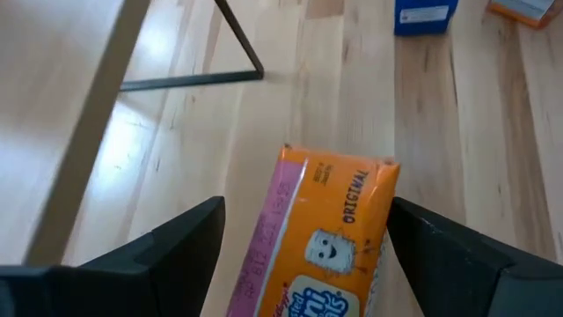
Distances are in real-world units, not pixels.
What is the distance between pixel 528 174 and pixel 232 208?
0.210 meters

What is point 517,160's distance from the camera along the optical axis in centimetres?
18.8

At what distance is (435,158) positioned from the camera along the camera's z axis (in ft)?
0.667

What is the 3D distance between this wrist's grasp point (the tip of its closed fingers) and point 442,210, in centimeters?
12.7

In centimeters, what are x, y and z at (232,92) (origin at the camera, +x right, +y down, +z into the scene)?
(-4.9, -6.7, 27.7)

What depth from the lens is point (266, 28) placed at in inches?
11.51

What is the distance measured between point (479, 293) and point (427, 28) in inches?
8.94

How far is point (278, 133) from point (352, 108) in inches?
2.57

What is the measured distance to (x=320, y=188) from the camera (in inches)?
3.62

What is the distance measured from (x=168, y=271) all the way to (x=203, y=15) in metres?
0.334

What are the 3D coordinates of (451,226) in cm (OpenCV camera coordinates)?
(4.7, 1.8, 7.9)

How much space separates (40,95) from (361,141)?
7.61 inches

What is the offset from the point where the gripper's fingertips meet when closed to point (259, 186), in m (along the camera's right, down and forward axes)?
(-0.030, 0.002, 0.127)

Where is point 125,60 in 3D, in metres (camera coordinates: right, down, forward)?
(-0.067, -0.043, 0.121)

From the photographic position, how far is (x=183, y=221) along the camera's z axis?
82 millimetres

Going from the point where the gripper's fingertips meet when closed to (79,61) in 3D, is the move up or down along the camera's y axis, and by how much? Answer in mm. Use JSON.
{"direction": "up", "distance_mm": 59}

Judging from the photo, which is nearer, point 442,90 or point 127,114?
point 442,90

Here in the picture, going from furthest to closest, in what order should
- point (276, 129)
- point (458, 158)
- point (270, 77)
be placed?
1. point (270, 77)
2. point (276, 129)
3. point (458, 158)

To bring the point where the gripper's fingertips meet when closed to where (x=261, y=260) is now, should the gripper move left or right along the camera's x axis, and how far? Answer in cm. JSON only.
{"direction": "left", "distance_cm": 1.7}

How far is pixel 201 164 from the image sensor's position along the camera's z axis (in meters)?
0.260

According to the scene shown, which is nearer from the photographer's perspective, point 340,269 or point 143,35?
point 340,269

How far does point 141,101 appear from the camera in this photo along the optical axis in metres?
0.311

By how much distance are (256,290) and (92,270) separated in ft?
0.185

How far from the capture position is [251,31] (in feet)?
0.976

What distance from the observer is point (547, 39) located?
20.8 centimetres

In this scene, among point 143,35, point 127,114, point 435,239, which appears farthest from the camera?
point 143,35

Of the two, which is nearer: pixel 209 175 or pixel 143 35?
pixel 209 175
